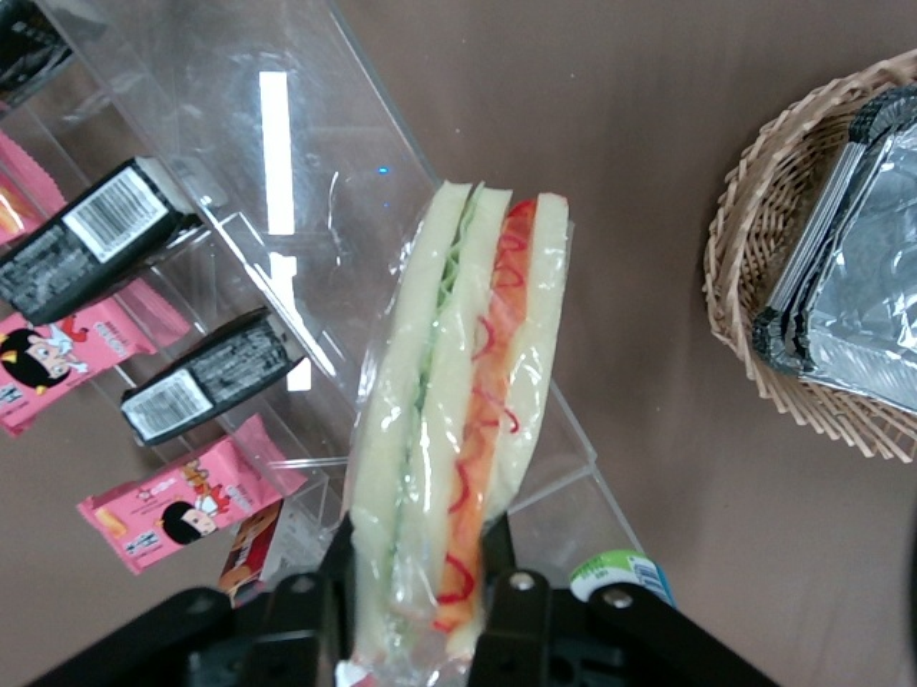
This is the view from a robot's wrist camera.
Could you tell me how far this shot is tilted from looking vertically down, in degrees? Approx. 20°.
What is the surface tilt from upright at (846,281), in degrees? Approx. 86°.
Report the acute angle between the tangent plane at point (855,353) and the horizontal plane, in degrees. Approx. 50°.
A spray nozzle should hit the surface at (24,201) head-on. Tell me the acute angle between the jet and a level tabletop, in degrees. Approx. 61°.
